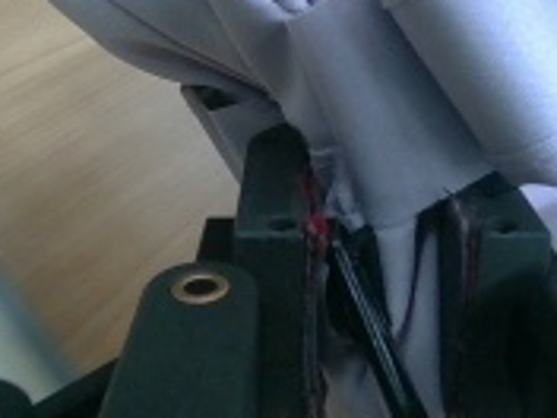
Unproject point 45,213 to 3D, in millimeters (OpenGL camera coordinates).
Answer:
(-81, -1, -244)

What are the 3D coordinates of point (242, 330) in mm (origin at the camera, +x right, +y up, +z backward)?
(-3, -12, -67)

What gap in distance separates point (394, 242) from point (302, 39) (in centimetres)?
2.8

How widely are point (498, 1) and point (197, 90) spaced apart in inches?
2.01

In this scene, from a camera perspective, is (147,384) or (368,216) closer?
(147,384)

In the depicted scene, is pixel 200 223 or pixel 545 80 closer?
pixel 545 80

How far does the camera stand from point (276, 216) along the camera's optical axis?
81 mm

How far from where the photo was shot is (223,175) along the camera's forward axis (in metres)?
0.26

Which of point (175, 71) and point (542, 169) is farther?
point (175, 71)

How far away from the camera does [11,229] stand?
9.43 inches

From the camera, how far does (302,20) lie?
3.22 inches

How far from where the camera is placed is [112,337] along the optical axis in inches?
9.07

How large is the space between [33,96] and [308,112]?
199 mm

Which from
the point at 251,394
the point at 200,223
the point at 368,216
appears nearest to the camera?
the point at 251,394

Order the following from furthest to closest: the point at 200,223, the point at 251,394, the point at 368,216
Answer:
the point at 200,223, the point at 368,216, the point at 251,394

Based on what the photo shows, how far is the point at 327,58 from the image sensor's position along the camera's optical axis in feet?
0.27

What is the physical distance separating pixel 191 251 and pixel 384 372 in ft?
0.54

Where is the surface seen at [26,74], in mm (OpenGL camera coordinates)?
(-97, 52, -265)

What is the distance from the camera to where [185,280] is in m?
0.07

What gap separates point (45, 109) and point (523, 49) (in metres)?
0.22

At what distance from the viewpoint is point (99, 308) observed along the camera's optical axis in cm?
23.3

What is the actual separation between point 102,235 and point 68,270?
1.7 centimetres

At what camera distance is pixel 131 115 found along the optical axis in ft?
0.87
